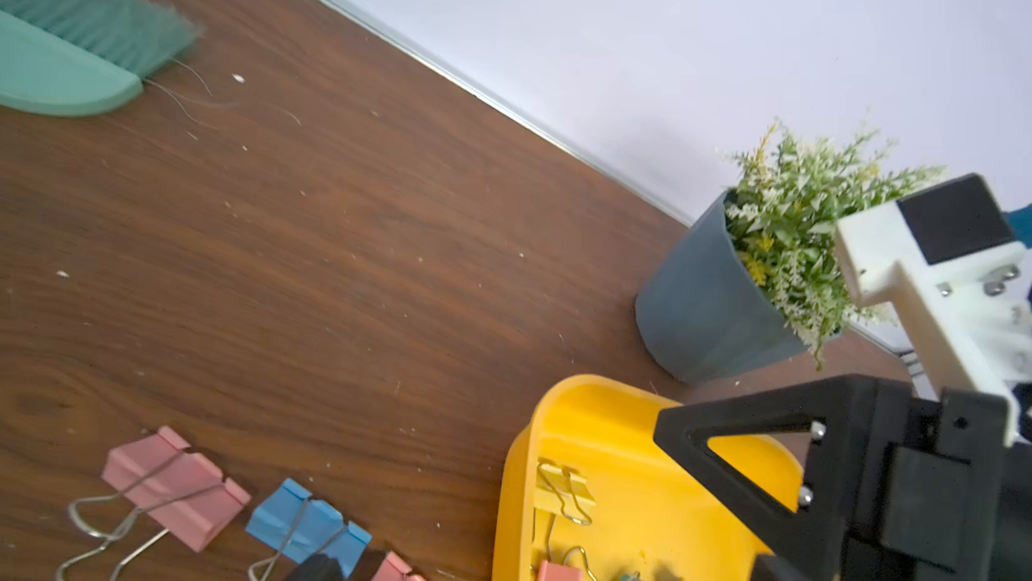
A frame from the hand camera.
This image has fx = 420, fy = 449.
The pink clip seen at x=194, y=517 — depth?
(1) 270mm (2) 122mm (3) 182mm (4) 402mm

3

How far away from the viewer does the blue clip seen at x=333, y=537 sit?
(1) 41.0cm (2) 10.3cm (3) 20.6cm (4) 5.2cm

3

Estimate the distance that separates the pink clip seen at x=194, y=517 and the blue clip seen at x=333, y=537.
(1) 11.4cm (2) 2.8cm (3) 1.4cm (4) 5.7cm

4

